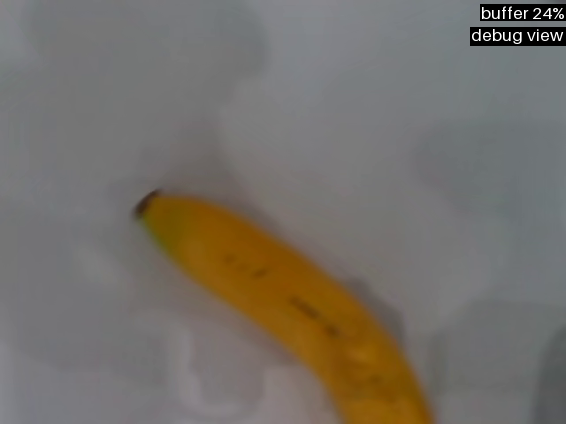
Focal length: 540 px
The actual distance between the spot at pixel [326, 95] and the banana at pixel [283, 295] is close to 97 millimetres.
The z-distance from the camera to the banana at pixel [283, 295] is 229 millimetres.
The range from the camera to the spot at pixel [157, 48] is 240 millimetres.
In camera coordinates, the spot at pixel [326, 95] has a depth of 255 millimetres.
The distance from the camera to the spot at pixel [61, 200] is 233 millimetres.
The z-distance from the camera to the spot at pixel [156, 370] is 243 millimetres.
